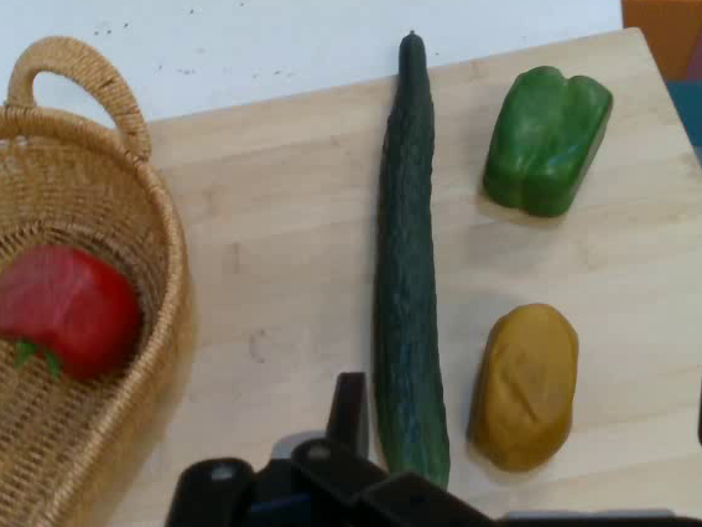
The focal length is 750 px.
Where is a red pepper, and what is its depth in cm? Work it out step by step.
Pixel: (67, 310)
Edge pixels: (44, 352), (97, 258)
Size in pixels = √((97 − 44)² + (352 − 258)²) = 108 px
Real size ≈ 6.0 cm
Depth = focal length × real size ÷ size in pixels = 750 × 6.0 ÷ 108 = 41.7 cm
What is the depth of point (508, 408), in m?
0.39
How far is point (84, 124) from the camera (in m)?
0.47
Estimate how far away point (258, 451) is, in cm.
44.3
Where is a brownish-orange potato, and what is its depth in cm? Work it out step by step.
Pixel: (526, 387)
Edge pixels: (513, 470), (536, 304)
Size in pixels = √((536 − 513)² + (470 − 304)²) = 168 px
Real size ≈ 9.0 cm
Depth = focal length × real size ÷ size in pixels = 750 × 9.0 ÷ 168 = 40.2 cm
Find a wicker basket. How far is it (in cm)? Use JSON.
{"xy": [68, 489], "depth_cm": 36.9}
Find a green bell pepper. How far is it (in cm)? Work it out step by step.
Pixel: (547, 138)
Edge pixels: (523, 210), (567, 78)
Size in pixels = √((567 − 523)² + (210 − 78)²) = 139 px
Real size ≈ 8.7 cm
Depth = focal length × real size ÷ size in pixels = 750 × 8.7 ÷ 139 = 46.9 cm
